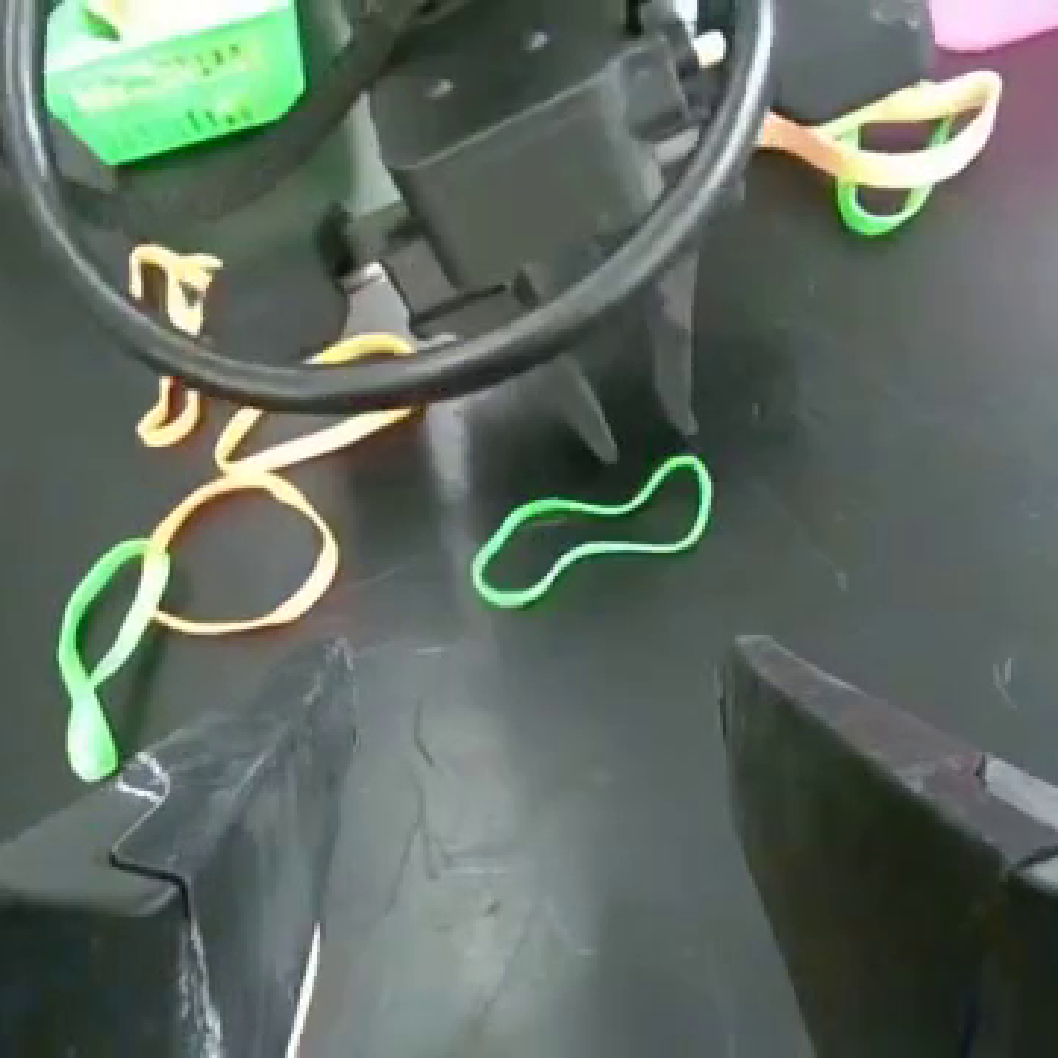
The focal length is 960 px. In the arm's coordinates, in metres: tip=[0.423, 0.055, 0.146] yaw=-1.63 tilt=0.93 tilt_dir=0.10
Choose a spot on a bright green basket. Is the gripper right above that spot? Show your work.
Bright green basket: at (148, 98)
Where the gripper would land: (632, 911)
Offset right in the image ≈ -0.157 m
Offset up in the image ≈ 0.295 m
Image right, in the arm's axes = (cos(yaw), sin(yaw)) = (cos(-1.63), sin(-1.63)) = (-0.059, -0.998)
Image up, in the arm's axes = (-sin(yaw), cos(yaw)) = (0.998, -0.059)
Move = offset right × image right + offset up × image up = -0.157 × (-0.059, -0.998) + 0.295 × (0.998, -0.059) = (0.304, 0.139) m
Goal = tip + move = (0.423, 0.055) + (0.304, 0.139) = (0.727, 0.194) m
Length of the move = √(0.304² + 0.139²) = 0.334 m
Lined up (within 0.02 m)? 0.334 ≥ 0.02, so no
